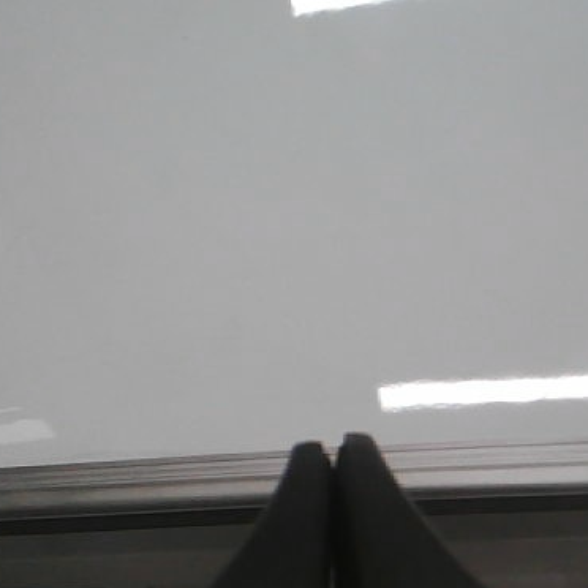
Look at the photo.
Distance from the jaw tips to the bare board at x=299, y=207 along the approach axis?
22.5 centimeters
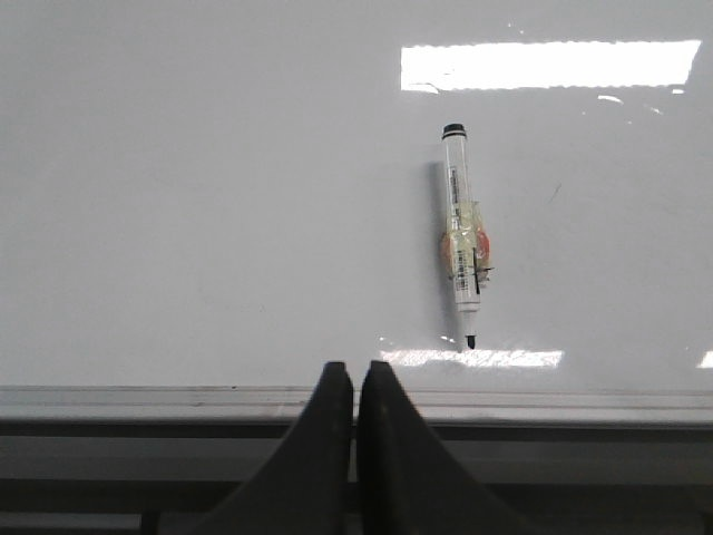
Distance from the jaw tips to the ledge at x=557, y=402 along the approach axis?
17.8 centimeters
